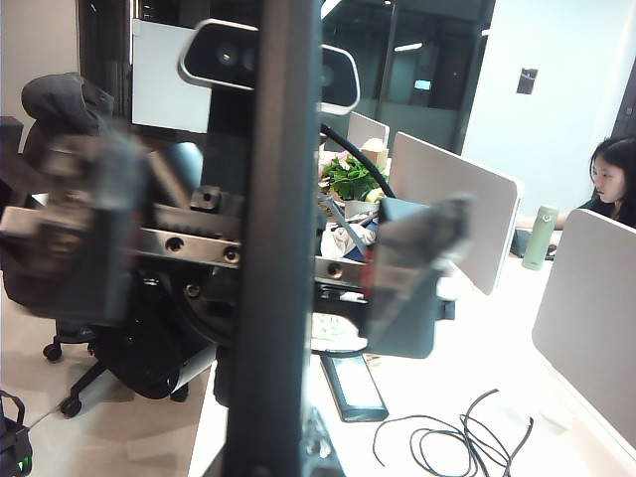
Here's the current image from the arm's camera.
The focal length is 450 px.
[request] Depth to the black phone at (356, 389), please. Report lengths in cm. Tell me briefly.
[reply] Depth: 79 cm.
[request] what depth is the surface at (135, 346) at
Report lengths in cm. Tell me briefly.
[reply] Estimated at 26 cm.
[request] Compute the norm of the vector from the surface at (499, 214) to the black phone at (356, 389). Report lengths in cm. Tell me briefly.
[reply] That's roughly 70 cm.
